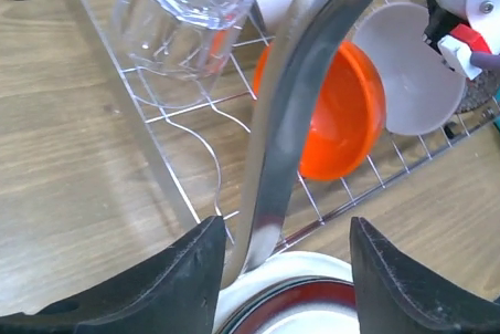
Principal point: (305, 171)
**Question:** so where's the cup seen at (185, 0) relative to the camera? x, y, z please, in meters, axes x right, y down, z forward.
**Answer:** (-0.066, -0.095, 0.239)

